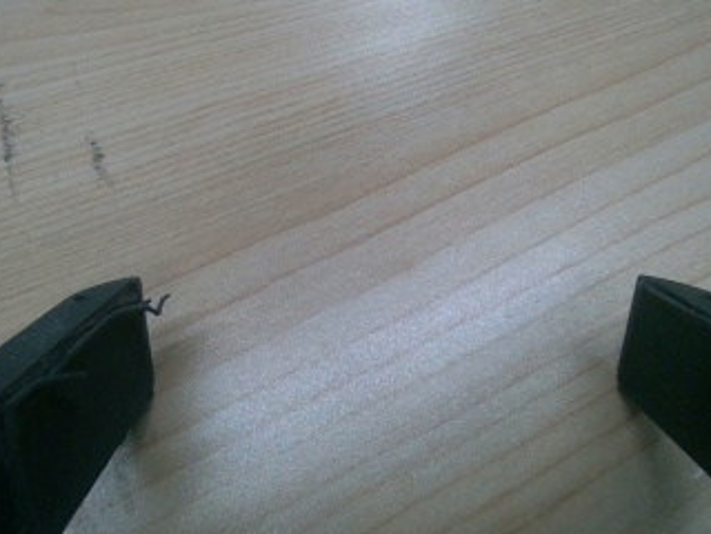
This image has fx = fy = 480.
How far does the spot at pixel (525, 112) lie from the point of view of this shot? 131mm
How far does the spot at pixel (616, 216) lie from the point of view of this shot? 117mm
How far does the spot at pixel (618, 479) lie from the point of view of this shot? 92mm
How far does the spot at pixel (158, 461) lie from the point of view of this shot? 89mm
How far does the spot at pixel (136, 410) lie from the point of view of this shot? 87mm
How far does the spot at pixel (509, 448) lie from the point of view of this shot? 93mm
